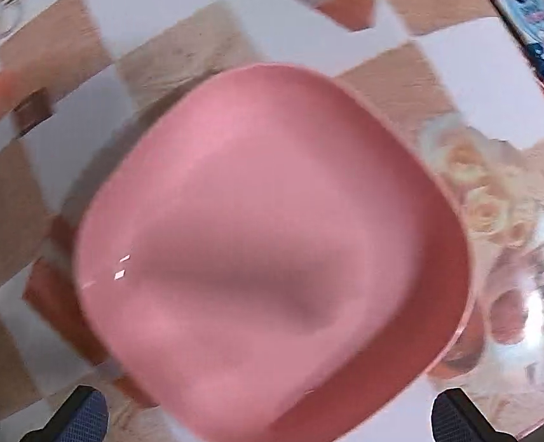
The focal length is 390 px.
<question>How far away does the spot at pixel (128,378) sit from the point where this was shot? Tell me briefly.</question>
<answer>About 168mm from the camera.</answer>
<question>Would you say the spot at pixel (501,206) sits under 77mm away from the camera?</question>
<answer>no</answer>
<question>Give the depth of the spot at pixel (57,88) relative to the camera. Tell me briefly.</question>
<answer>Its depth is about 172mm.</answer>
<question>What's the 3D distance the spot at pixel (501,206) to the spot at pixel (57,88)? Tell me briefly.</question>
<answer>Approximately 222mm.</answer>
